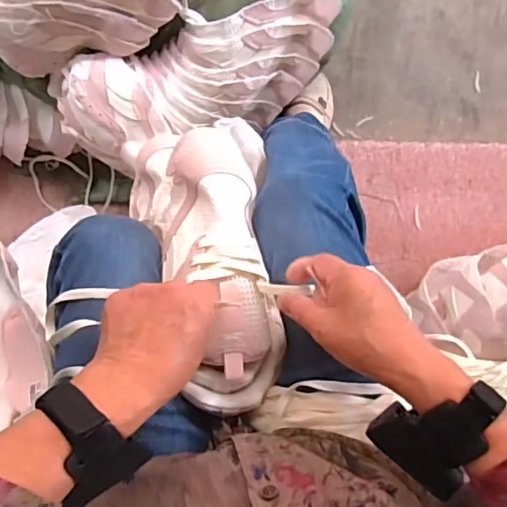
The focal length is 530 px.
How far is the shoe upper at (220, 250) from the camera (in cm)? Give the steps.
Opposite edges: (218, 122), (243, 414)
Real span ≈ 26.5 cm
Apparent span = √((243 - 218)² + (414 - 122)²) = 293 px
Depth = focal length · real span / apparent span = 530 · 26.5 / 293 = 47.9 cm
